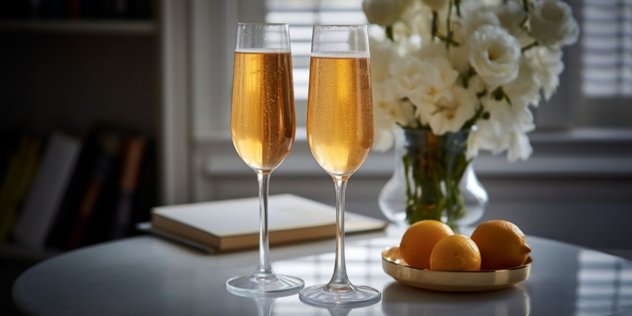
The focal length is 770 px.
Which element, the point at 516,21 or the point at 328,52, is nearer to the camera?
the point at 328,52

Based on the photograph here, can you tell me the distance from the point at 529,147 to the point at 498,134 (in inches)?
4.9

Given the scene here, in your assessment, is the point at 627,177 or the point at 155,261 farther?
the point at 627,177

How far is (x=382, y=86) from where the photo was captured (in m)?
1.15

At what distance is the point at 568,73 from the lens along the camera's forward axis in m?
2.19

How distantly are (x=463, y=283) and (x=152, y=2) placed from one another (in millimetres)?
1578

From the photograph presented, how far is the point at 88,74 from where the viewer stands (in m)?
2.37

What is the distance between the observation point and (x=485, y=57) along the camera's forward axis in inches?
41.4

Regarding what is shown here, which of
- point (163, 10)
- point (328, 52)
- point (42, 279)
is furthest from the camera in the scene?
point (163, 10)

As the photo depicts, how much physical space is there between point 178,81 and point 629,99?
1331mm

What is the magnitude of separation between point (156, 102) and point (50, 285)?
1.30 m

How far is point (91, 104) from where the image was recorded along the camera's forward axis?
2.38m

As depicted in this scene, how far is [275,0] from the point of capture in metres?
2.29

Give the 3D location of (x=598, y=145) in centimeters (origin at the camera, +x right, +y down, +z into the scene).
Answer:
(80, -3, 217)

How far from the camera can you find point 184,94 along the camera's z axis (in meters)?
2.17

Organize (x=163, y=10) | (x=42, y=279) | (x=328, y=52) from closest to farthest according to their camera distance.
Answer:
(x=328, y=52)
(x=42, y=279)
(x=163, y=10)

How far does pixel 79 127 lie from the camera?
2393 mm

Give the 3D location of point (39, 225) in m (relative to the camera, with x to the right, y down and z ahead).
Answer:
(-0.76, 0.18, 2.10)

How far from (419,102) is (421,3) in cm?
16

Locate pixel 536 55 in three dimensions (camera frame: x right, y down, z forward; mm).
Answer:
(341, -159, 1187)

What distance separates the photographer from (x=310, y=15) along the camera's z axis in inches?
90.4

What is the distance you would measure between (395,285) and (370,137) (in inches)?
8.2

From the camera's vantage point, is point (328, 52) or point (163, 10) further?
point (163, 10)
